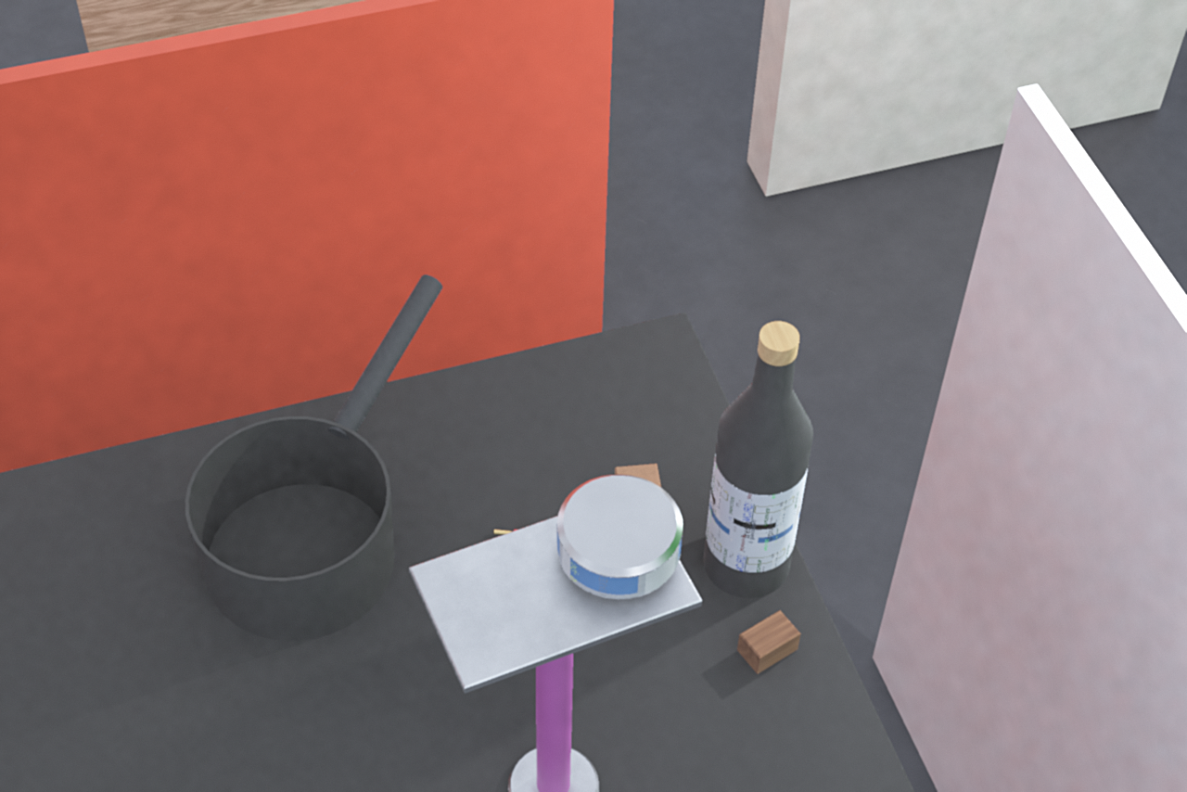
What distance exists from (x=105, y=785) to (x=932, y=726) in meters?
1.21

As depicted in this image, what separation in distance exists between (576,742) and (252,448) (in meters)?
0.38

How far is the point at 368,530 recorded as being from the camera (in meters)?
1.66

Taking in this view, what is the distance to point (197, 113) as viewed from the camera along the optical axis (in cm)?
181.1

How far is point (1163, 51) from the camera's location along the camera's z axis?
314.0 cm

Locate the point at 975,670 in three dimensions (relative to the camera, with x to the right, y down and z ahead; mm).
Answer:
(446, 321, 2205)

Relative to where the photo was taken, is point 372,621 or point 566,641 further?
point 372,621

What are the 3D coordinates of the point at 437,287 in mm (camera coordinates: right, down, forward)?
(-140, -97, 1693)

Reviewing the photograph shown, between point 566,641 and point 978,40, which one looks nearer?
point 566,641

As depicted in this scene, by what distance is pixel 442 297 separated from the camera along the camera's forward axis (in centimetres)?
211.9

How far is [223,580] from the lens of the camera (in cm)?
154.7

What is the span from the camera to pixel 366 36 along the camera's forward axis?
1.81 metres

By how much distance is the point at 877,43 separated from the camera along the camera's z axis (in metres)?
2.91

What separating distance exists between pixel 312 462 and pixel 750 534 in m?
0.40

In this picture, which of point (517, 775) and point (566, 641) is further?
point (517, 775)

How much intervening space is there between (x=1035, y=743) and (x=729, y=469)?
0.76m

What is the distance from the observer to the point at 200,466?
5.221ft

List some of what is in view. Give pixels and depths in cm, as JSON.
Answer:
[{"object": "bottle", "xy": [759, 474], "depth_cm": 149.5}, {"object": "pot", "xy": [302, 509], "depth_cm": 167.7}]
